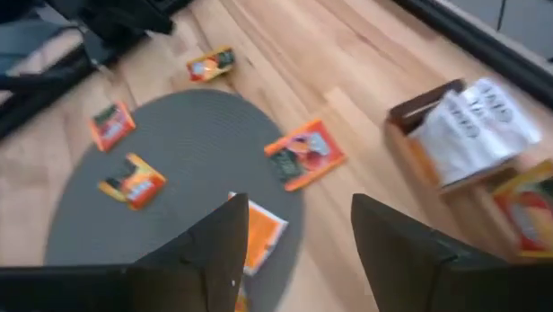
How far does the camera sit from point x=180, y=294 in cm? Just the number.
4.6

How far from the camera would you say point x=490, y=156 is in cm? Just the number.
22.6

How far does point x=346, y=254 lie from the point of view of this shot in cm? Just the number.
29.0

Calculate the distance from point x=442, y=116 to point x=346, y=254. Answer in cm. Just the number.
15.8

